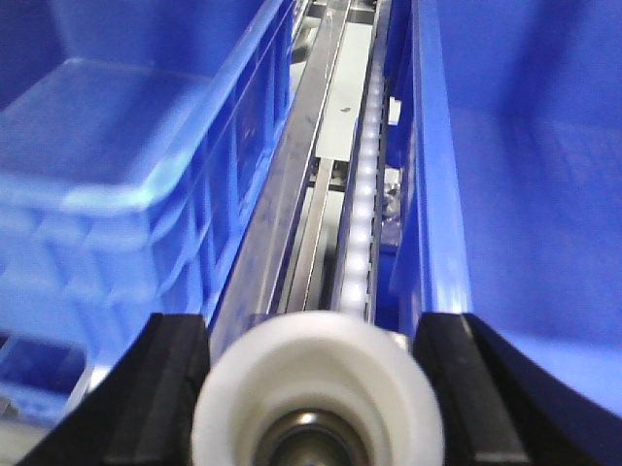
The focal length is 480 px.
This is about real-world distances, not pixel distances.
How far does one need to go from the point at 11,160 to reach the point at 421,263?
0.47 meters

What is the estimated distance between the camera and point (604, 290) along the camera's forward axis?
41.4cm

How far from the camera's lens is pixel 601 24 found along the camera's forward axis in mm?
482

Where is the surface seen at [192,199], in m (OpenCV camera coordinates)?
(-0.071, -0.011, 0.291)

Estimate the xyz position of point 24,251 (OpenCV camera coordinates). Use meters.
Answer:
(-0.150, 0.018, 0.255)

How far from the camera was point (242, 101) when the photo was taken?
1.210 ft

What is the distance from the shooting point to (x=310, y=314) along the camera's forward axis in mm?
97

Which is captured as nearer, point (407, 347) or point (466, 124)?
point (407, 347)

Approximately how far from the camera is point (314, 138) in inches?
22.08

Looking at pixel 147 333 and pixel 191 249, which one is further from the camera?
pixel 191 249

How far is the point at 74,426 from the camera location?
0.07 metres

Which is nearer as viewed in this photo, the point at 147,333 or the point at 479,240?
the point at 147,333

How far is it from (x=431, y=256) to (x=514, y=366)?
12.1cm

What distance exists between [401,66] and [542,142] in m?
0.18

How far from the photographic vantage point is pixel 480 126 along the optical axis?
569mm

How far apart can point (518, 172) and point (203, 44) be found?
413mm

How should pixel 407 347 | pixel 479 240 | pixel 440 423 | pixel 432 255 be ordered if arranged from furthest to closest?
pixel 479 240, pixel 432 255, pixel 407 347, pixel 440 423

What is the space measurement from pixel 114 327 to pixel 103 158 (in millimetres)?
268

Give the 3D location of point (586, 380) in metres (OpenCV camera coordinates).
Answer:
(0.090, 0.053, 0.158)

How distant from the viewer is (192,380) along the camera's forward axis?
9.0 centimetres

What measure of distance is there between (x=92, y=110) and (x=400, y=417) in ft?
1.91

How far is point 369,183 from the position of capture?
52.1 cm

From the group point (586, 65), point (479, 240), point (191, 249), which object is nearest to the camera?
point (191, 249)
